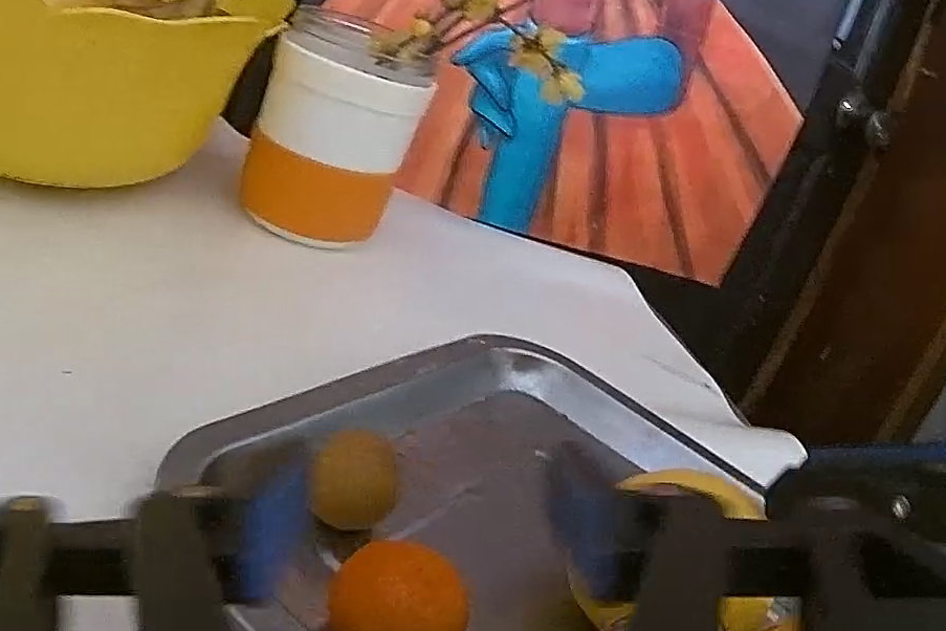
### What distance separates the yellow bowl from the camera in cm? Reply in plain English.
Seen from the camera, the yellow bowl lies at a depth of 27.1 cm.

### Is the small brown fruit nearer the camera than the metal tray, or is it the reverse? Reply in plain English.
Between the small brown fruit and the metal tray, the one that comes first in depth is the small brown fruit.

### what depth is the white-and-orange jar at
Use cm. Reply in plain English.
From the lens, the white-and-orange jar is about 35.6 cm away.

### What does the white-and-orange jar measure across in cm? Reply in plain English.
For the white-and-orange jar, the width is 7.4 cm.

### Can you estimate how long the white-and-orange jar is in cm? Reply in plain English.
The longest measurement of the white-and-orange jar is around 11.0 cm.

